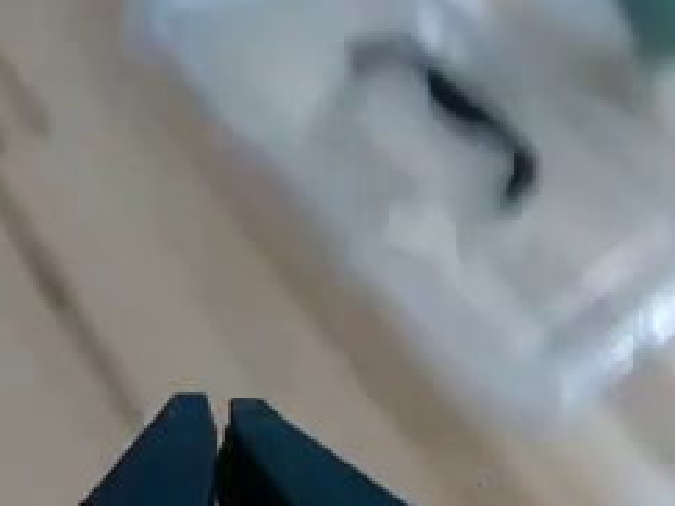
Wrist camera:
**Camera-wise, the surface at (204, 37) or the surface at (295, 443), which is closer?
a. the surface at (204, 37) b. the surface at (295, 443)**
b

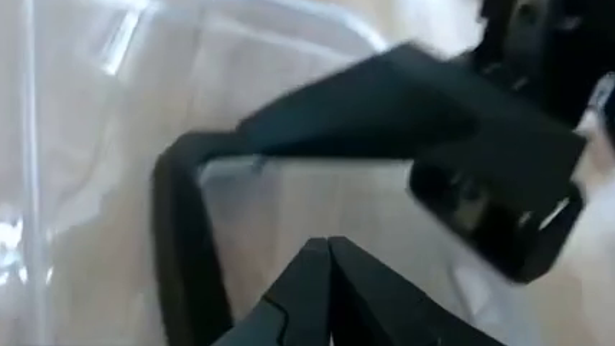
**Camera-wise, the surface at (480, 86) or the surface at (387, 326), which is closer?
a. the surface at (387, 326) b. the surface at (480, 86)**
a

